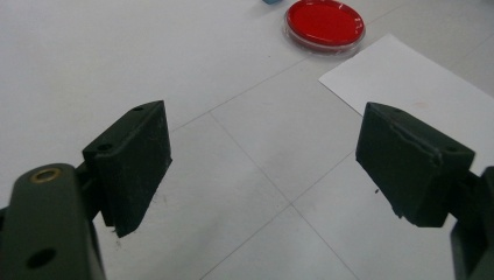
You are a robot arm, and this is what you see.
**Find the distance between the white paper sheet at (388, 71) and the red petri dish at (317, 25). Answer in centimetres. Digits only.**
8.0

